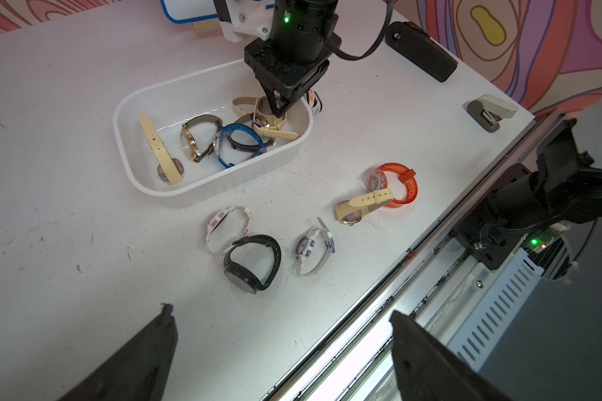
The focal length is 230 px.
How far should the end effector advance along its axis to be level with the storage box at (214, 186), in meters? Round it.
0.20 m
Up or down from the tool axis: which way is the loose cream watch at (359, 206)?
down
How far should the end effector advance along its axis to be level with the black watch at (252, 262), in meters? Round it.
0.16 m
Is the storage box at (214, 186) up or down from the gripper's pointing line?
down
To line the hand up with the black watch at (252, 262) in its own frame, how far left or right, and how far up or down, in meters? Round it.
left by 0.03 m, down by 0.11 m
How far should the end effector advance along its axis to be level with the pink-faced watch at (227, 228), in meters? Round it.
0.19 m
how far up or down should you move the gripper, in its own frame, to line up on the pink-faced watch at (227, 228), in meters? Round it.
down by 0.08 m
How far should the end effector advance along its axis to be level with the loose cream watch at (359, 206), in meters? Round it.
0.19 m
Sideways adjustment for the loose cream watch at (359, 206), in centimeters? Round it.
right by 10 cm
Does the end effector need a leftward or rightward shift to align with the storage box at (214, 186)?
left
